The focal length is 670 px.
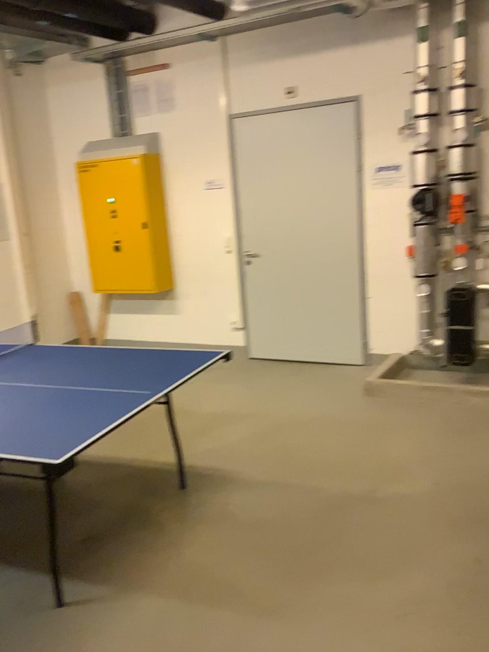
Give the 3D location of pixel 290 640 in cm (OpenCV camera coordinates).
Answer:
(17, 114, 243)

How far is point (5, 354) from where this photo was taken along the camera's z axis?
3.88 meters

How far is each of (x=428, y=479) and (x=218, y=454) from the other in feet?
4.15

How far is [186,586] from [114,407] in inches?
31.8

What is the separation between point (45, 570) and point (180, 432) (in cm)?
175

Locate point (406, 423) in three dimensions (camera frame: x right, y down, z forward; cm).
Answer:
(106, 64, 439)

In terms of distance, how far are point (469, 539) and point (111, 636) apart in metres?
1.59

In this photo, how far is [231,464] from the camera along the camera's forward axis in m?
3.98

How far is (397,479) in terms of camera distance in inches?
143

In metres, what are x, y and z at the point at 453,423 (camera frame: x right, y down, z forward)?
(1.34, 0.62, 4.31)

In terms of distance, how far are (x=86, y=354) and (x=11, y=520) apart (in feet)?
3.18

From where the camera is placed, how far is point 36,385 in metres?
3.24

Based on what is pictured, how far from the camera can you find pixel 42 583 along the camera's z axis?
2859 mm

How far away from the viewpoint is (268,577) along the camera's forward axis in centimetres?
282

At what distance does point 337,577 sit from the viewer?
2789 mm

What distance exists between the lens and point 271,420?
15.3 ft

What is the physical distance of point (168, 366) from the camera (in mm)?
3365
